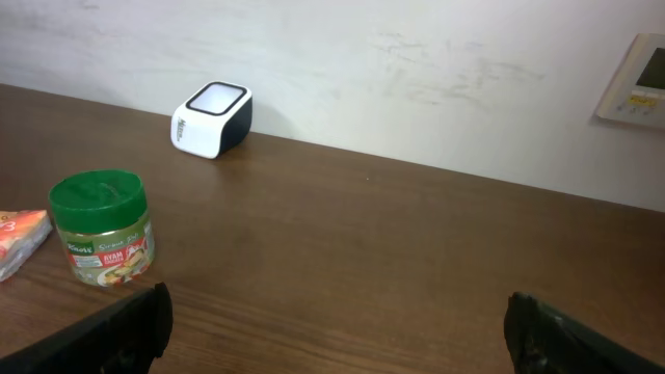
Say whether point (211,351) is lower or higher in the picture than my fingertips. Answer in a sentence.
In the picture, point (211,351) appears lower than the fingertips.

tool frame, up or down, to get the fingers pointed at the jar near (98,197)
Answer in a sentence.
In the gripper's frame, the vertical direction toward the jar near (98,197) is down.

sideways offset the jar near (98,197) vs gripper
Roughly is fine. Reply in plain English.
19 cm to the left to line up with the jar.

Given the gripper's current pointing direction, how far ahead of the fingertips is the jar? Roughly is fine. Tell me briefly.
About 17 cm, forward only.

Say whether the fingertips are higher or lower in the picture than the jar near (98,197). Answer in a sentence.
In the picture, the fingertips appear lower than the jar near (98,197).

